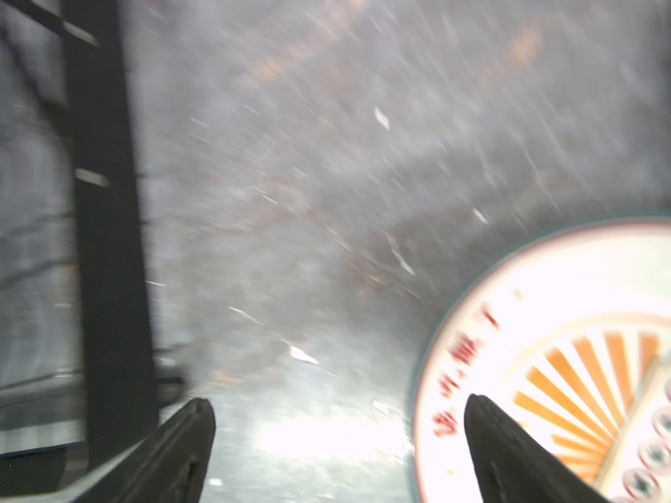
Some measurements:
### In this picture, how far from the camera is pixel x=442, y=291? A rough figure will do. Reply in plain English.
Around 16 cm.

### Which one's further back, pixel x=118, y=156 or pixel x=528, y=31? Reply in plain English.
Pixel x=118, y=156 is deeper.

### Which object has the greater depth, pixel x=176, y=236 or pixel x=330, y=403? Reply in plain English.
My answer is pixel x=176, y=236.

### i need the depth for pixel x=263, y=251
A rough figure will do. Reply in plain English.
Close to 19 cm.

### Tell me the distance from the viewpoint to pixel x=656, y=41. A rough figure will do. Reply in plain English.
Looks like 14 cm.

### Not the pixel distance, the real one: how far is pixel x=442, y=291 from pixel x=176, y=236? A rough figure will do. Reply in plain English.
19 cm or so.

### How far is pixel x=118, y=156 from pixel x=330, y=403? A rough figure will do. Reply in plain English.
About 20 cm, straight-line.

